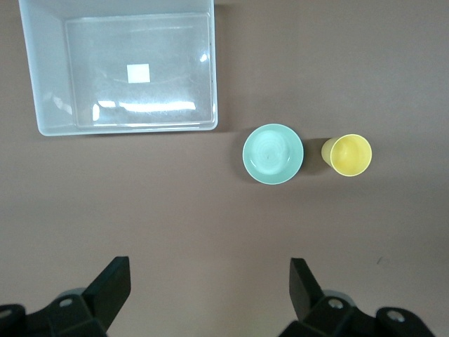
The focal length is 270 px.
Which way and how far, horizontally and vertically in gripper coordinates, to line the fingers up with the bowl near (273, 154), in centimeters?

right 11.0, up 6.2

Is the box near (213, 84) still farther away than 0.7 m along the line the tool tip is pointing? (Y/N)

N

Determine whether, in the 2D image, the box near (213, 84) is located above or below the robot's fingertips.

above

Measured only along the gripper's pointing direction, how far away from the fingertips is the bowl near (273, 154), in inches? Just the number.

16.6

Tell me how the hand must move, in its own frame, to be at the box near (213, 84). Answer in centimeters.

left 1.3, up 18.6, forward 32.9

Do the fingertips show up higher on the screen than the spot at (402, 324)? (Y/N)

Y

